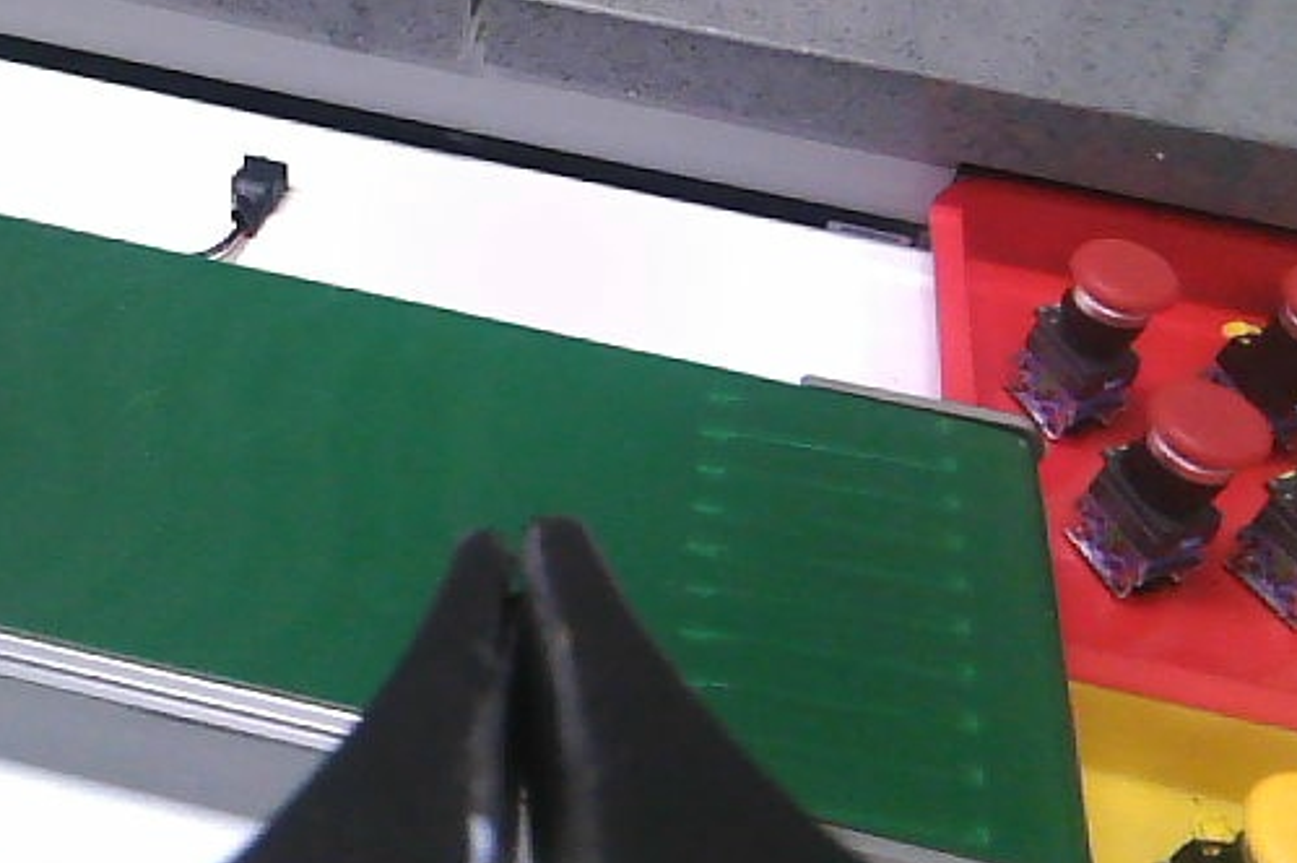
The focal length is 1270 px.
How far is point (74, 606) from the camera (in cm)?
33.3
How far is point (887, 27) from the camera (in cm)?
53.9
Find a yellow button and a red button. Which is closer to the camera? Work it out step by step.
Yellow button: at (1295, 838), depth ≈ 31.2 cm
Red button: at (1118, 274), depth ≈ 45.9 cm
Comparison: 31.2 < 45.9
Closer: yellow button
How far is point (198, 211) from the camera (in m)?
0.56
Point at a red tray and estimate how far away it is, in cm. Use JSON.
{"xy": [1199, 643], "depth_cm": 43.2}
